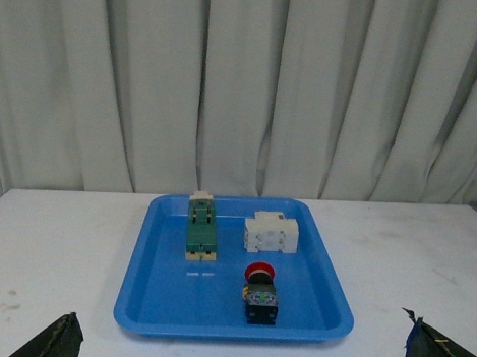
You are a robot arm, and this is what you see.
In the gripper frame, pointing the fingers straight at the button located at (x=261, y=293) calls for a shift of 2.4 in to the right and 8.8 in down.
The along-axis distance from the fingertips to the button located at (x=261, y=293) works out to 11.5 in.
